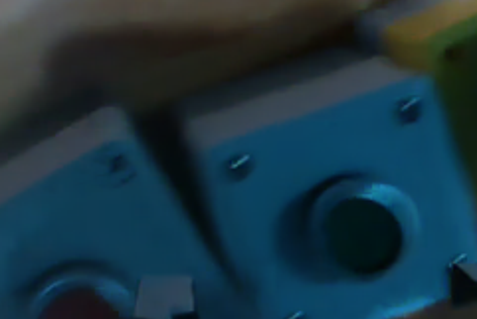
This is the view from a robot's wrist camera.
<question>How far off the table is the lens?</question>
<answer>12.3 inches</answer>
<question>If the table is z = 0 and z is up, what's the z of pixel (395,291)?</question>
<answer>2.9 inches</answer>
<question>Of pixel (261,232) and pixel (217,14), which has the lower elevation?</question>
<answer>pixel (217,14)</answer>
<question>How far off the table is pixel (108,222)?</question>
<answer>3.3 inches</answer>
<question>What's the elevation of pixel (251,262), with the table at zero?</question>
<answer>2.9 inches</answer>
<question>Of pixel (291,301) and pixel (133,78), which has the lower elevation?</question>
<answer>pixel (133,78)</answer>
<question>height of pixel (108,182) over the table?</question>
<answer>3.3 inches</answer>
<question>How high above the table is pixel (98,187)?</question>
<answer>3.3 inches</answer>
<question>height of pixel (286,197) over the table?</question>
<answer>2.9 inches</answer>
